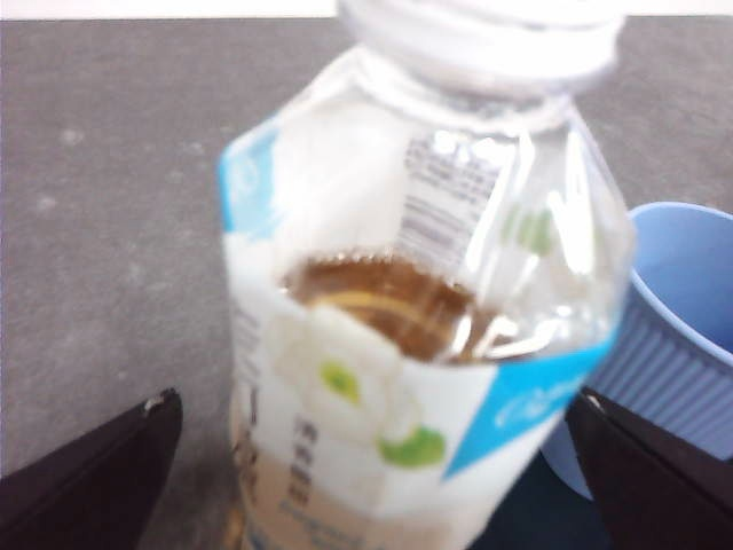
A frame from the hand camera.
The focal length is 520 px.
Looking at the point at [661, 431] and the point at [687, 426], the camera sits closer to the point at [661, 431].
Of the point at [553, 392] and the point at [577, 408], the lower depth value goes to the point at [553, 392].
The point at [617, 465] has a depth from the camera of 4 in.
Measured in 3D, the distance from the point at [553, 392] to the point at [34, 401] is 9 in.
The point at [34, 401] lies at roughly 9 in from the camera.
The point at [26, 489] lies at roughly 3 in from the camera.
